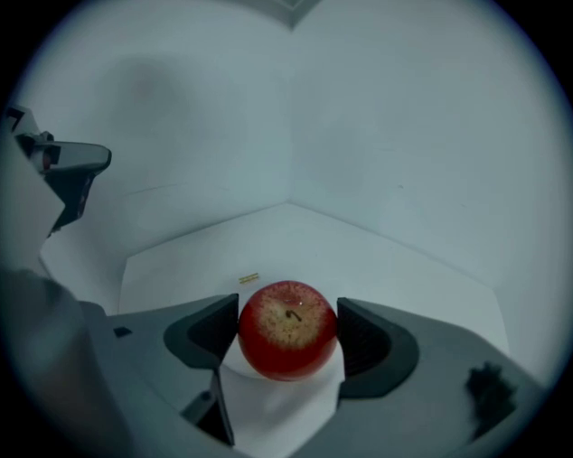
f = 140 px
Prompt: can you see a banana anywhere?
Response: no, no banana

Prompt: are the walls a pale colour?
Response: yes, they're pale

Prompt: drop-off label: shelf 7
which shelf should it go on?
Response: shelf 7

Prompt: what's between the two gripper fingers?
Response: a red apple

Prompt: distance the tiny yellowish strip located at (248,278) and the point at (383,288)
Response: about 23.8 centimetres

